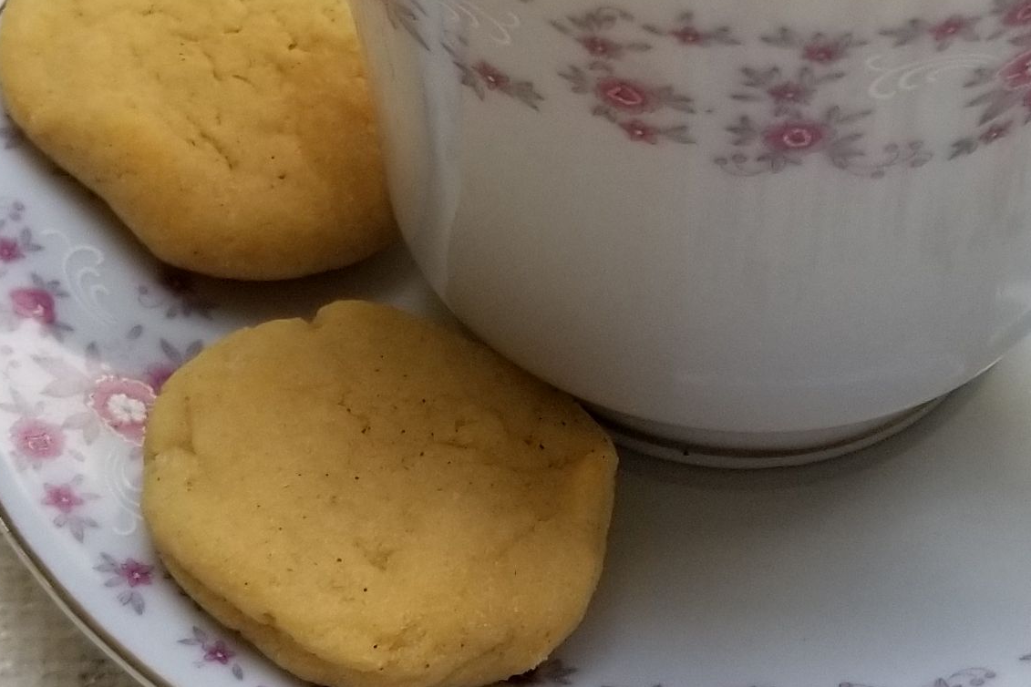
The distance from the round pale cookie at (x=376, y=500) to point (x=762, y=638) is 4.2 cm.
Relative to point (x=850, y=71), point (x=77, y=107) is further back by 6.9 cm.
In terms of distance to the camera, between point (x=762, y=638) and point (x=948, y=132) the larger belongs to point (x=762, y=638).
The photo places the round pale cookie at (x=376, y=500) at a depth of 25.2 cm.
